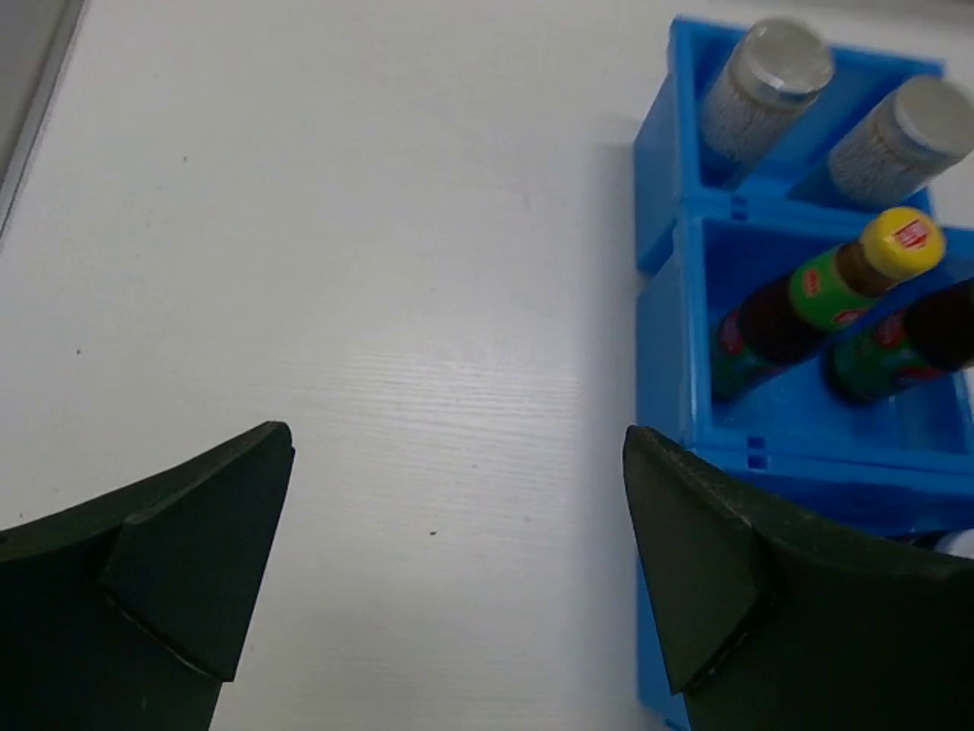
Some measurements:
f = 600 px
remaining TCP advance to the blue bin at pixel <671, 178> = 27.1 cm
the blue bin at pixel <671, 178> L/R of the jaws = right
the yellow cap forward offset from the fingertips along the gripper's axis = 13.3 cm
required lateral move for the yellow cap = right
